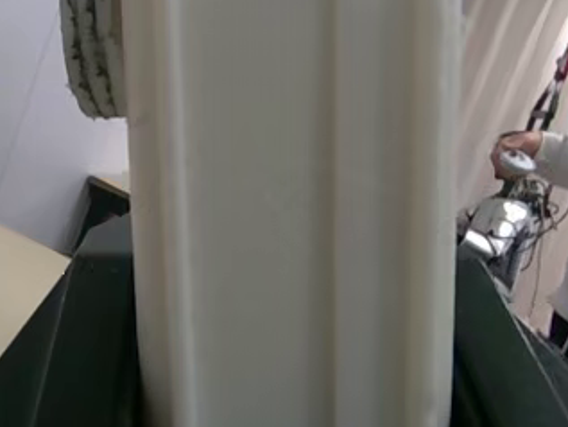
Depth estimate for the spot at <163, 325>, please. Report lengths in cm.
6.2 centimeters
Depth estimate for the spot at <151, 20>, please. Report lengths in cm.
6.1 centimeters
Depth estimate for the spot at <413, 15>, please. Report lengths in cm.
6.3 centimeters
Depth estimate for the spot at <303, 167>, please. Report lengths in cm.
6.2 centimeters
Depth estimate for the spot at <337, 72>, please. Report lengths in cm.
6.3 centimeters
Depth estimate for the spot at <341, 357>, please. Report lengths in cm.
6.3 centimeters
